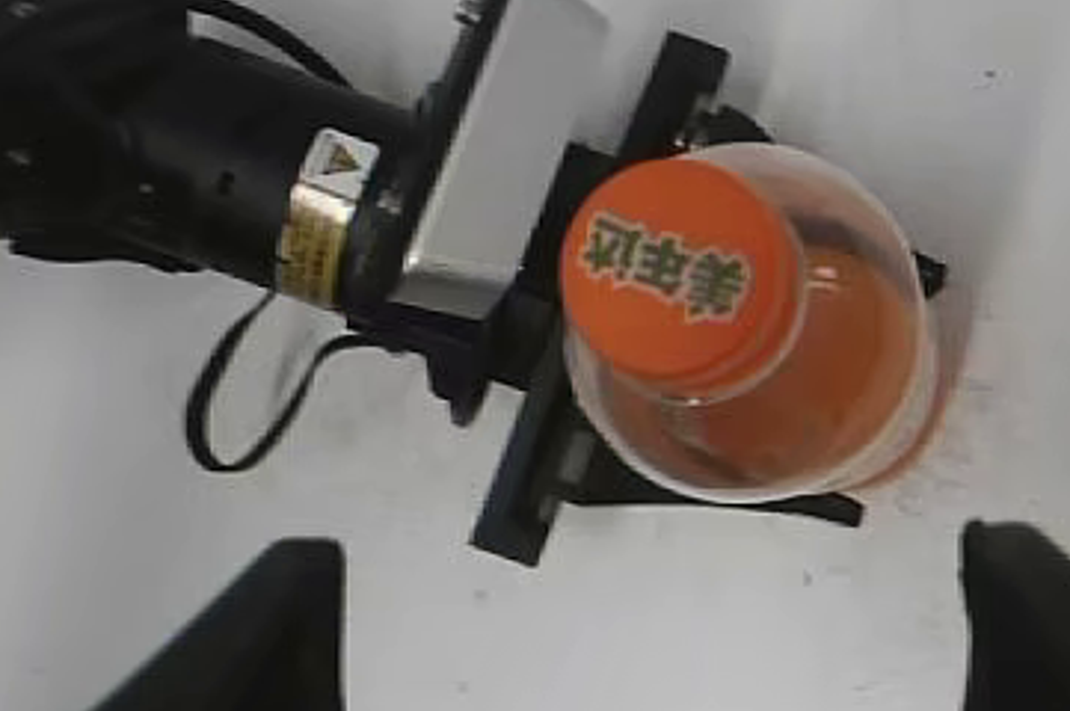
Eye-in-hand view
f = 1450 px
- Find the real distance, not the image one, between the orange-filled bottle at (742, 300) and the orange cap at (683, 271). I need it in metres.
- 0.008 m.
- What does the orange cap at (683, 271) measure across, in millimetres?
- 31 mm.
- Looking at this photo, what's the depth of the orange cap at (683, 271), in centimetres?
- 18.2 cm.
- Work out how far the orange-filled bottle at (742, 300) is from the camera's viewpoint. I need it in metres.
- 0.181 m.
